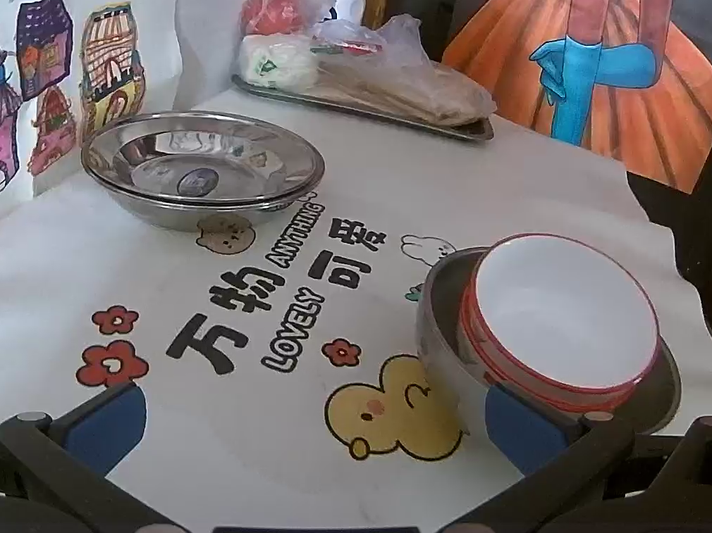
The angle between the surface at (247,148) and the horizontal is 32 degrees.
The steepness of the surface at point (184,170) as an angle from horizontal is 4 degrees.
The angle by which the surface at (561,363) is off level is 5 degrees.
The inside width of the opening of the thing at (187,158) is 15cm.
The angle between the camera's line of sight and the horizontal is 33 degrees.
